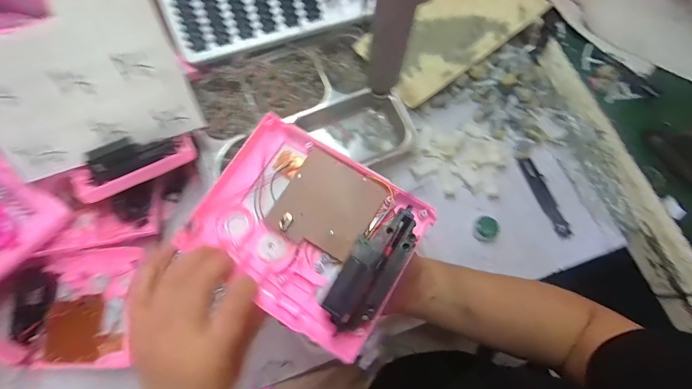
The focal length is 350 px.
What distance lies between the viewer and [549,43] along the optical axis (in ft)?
1.81

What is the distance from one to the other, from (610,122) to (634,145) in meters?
0.05

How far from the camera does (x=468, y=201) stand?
500mm

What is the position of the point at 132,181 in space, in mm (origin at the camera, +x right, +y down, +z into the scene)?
(-255, -15, 421)

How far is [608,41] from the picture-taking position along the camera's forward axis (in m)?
0.57

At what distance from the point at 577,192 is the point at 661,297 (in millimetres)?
180

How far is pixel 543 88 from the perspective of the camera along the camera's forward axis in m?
0.53

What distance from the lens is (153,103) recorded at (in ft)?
1.37

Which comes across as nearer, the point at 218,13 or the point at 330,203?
the point at 330,203

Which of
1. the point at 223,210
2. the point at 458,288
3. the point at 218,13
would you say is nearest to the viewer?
the point at 223,210

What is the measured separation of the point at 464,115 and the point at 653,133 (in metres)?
0.28

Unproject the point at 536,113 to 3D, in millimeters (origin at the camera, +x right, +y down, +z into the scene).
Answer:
(285, -121, 527)

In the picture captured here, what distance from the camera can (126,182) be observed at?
16.46 inches

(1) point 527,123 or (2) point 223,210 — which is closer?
(2) point 223,210

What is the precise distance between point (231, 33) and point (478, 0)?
372 millimetres

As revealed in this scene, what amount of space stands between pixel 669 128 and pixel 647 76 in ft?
0.29

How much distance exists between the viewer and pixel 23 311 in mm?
406

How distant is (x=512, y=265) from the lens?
1.543ft

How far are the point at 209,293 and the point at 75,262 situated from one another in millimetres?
315

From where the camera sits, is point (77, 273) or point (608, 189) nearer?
point (77, 273)

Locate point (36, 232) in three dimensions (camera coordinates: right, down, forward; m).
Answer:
(-0.366, 0.044, 0.418)

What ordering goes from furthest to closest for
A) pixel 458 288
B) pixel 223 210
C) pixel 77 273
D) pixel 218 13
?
1. pixel 218 13
2. pixel 77 273
3. pixel 458 288
4. pixel 223 210

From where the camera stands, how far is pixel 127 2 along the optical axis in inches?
14.57
